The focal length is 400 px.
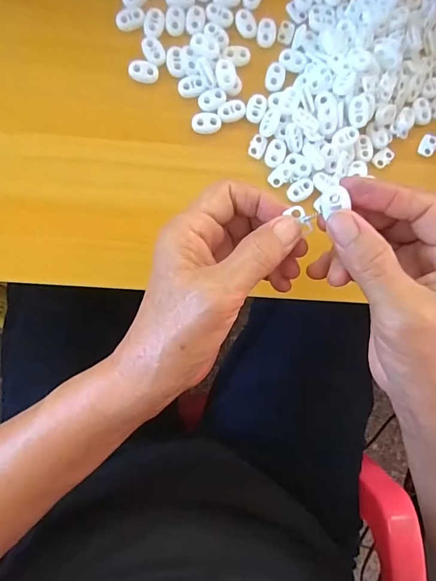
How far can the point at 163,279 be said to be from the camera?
0.698ft

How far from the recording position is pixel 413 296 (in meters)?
0.196

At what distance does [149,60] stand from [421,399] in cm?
29.9

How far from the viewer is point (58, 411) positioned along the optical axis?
0.220 meters

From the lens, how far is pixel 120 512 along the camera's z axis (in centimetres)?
31.4

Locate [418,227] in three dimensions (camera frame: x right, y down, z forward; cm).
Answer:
(10.6, -3.3, 21.2)

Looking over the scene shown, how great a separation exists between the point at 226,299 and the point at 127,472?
0.249 m

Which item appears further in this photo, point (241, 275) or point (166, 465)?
point (166, 465)

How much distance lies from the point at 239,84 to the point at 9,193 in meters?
0.194

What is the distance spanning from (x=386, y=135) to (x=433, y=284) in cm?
17.5

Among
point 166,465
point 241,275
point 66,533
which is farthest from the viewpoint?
point 166,465

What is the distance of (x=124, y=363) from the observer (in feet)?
0.706

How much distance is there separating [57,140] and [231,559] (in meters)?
0.326

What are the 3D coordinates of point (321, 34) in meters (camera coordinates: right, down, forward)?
(0.083, -0.204, 0.317)

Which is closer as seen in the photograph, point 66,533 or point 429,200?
point 429,200

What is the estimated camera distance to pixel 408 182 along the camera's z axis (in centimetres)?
33.2

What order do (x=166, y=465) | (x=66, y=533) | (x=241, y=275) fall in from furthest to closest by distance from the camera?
(x=166, y=465) → (x=66, y=533) → (x=241, y=275)

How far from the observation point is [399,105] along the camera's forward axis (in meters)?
0.326

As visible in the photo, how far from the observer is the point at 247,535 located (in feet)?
1.015

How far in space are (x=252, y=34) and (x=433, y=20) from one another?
0.156m

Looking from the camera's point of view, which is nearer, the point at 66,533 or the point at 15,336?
the point at 66,533

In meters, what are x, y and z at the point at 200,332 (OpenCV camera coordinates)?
(-0.009, 0.021, 0.201)

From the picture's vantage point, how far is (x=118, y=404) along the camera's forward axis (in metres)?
0.214
